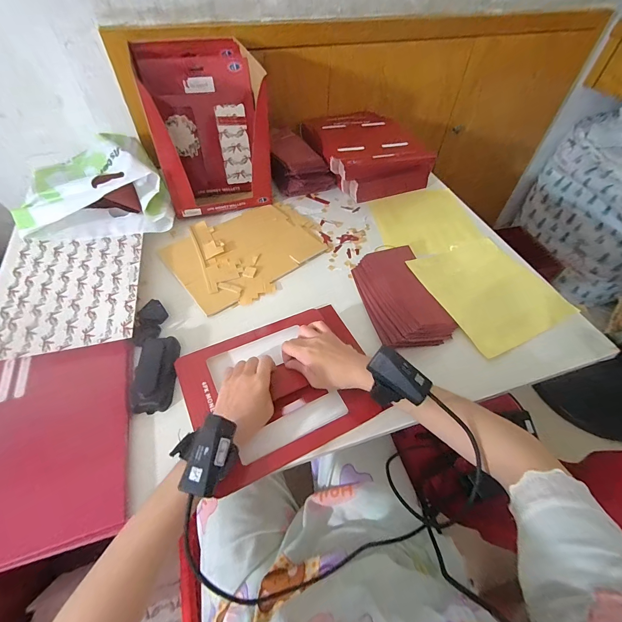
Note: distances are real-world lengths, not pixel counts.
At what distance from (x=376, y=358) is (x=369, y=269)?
0.240 m

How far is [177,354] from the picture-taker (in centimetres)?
46.1

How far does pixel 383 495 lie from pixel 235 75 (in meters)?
0.788

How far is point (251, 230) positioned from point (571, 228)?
4.039ft

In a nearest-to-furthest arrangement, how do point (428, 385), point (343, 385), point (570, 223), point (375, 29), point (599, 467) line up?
point (428, 385)
point (343, 385)
point (599, 467)
point (375, 29)
point (570, 223)

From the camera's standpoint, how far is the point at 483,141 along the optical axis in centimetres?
113.9

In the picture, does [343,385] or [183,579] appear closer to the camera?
[343,385]

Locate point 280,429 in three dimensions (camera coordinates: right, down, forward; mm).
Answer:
(-39, 152, 406)

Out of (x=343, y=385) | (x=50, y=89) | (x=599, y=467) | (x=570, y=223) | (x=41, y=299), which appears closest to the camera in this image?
(x=343, y=385)

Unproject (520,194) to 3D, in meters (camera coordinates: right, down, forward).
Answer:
(0.851, -0.471, 1.288)

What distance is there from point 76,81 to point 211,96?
0.277 m

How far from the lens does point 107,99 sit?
26.01 inches

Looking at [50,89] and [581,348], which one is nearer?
[581,348]

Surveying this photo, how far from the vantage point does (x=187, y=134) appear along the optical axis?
0.631 metres

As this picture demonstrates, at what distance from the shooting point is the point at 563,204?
118.3 centimetres

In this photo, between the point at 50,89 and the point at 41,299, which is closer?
the point at 41,299

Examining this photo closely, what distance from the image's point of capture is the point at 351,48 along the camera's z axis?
0.745 meters

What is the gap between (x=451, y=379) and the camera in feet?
1.655

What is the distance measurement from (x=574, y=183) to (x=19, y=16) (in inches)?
61.36

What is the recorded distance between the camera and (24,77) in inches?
23.90

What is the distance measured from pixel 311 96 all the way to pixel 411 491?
88.4cm

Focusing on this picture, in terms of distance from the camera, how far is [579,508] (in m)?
0.279

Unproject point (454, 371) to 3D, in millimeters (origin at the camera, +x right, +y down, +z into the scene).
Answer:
(228, 95, 503)
